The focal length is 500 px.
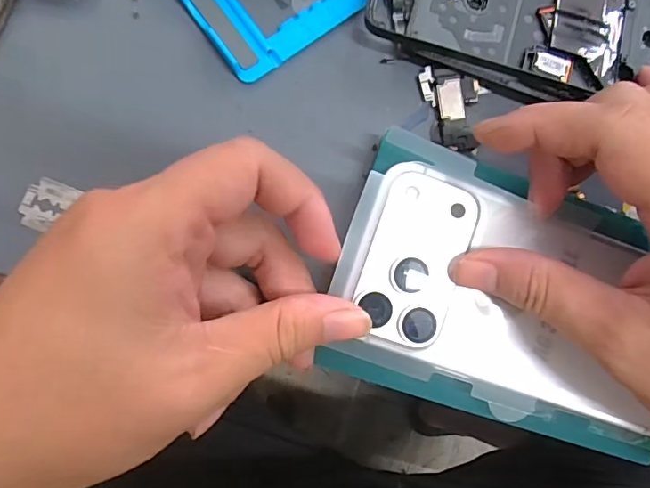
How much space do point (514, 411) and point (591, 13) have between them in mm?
189

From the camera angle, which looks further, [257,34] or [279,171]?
[257,34]

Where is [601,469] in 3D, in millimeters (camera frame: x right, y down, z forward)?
(285, 232, 468)

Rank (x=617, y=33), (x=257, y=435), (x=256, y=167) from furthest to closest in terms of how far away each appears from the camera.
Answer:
(x=257, y=435)
(x=617, y=33)
(x=256, y=167)

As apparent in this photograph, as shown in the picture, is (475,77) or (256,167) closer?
(256,167)

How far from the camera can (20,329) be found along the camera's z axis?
148 mm

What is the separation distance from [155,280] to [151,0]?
0.142m

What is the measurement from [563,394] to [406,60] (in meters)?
0.168

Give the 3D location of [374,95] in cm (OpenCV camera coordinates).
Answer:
(2.5, -6.9, 23.5)

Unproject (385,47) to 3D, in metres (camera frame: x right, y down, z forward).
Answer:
(0.030, -0.091, 0.233)

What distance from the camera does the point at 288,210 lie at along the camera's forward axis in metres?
0.183

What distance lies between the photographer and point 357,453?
0.932 meters

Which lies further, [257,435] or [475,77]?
[257,435]

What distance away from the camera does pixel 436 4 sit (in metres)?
0.227

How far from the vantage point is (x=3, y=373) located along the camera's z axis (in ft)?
0.482

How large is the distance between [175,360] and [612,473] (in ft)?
1.630

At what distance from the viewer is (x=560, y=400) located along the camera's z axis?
20.4 cm

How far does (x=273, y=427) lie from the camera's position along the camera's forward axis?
0.495 meters

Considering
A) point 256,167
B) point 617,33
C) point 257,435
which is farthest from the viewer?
point 257,435

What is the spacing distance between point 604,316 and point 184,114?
0.627 ft

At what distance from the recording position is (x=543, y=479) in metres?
0.493

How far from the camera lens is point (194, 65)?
0.231 metres

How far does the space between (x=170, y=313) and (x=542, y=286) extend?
129 millimetres
